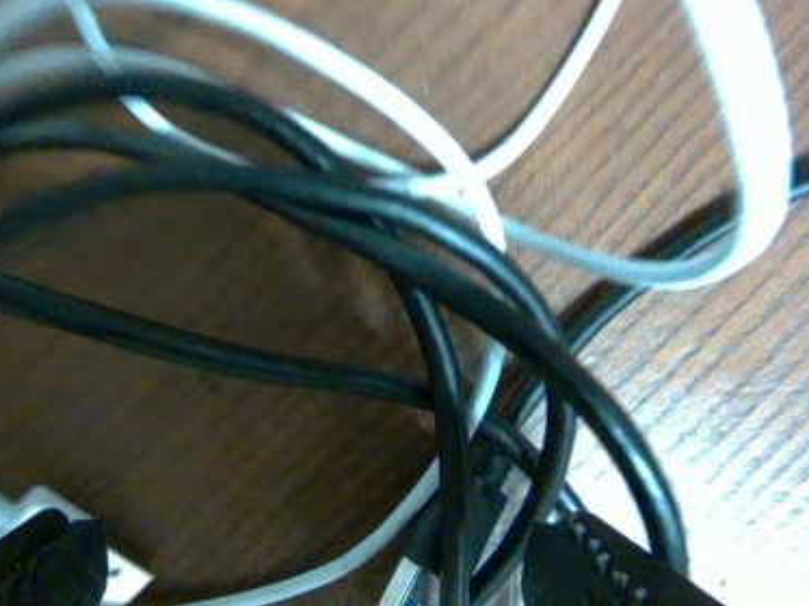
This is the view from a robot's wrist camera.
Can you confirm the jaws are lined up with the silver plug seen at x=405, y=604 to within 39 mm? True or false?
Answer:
true
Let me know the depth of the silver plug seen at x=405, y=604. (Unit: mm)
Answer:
Depth: 116 mm.
